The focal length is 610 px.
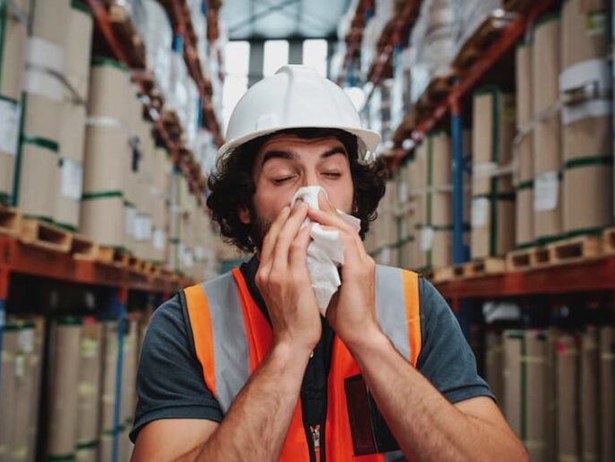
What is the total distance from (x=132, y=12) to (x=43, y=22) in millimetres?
1783

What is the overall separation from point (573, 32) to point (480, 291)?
2137mm

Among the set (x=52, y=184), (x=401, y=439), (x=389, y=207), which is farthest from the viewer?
(x=389, y=207)

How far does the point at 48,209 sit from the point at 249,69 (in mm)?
19205

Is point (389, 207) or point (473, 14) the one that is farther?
point (389, 207)

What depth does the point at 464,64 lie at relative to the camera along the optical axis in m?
5.03

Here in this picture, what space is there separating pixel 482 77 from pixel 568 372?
8.10 feet

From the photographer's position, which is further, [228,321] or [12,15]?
[12,15]

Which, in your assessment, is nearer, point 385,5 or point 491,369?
point 491,369

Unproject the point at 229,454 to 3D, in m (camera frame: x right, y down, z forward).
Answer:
(-0.17, 0.48, 1.32)

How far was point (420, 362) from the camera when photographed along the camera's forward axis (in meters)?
1.65

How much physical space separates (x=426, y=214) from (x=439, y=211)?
166mm

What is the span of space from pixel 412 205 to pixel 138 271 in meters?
2.89

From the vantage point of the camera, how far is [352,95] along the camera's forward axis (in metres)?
14.9

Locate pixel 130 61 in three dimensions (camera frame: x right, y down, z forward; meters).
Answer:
(-1.55, -1.48, 5.40)

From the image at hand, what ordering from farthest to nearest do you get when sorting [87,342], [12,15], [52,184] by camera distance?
[87,342], [52,184], [12,15]

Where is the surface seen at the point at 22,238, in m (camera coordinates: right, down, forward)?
(-1.42, 0.04, 3.05)

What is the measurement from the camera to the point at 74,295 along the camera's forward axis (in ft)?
17.7

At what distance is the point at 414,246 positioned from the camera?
6327 mm

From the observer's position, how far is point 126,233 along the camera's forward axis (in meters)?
4.83

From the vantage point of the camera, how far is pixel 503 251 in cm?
453

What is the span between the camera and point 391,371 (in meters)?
1.42

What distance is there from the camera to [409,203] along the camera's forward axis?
6678 millimetres
